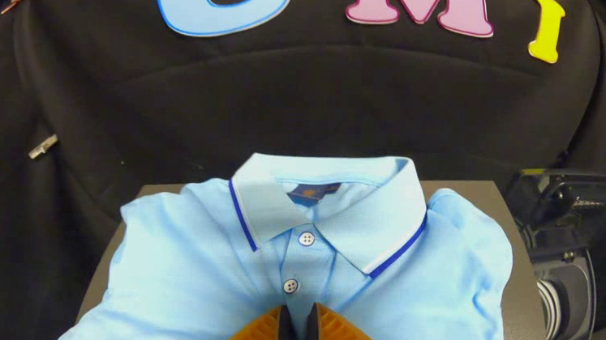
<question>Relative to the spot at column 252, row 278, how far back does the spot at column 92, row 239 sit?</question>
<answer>The spot at column 92, row 239 is farther by 52.9 centimetres.</answer>
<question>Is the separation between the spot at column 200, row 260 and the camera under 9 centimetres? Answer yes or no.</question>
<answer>No.</answer>
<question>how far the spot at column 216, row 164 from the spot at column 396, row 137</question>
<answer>That's roughly 51.4 centimetres.</answer>
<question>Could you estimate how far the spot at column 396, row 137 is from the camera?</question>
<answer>68.3 centimetres, roughly.</answer>
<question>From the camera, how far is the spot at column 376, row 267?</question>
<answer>The camera is 14.9 centimetres from the spot at column 376, row 267.</answer>
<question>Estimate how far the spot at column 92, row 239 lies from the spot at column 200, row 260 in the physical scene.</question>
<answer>Roughly 87.1 centimetres.</answer>
